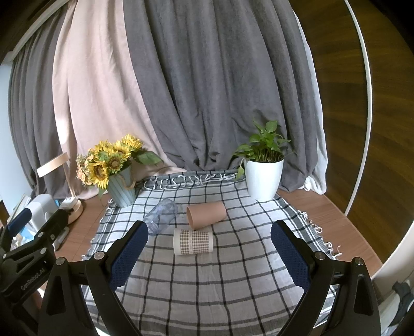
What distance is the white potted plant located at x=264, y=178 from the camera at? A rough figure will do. 51 centimetres, roughly.
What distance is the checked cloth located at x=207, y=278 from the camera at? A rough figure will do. 31 centimetres, roughly.
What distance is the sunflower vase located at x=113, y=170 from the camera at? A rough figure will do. 45 centimetres, roughly.
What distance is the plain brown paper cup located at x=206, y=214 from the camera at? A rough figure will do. 45 centimetres, roughly.
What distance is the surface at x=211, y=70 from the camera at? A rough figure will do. 47 centimetres, roughly.
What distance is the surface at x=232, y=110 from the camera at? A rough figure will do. 62 centimetres, roughly.
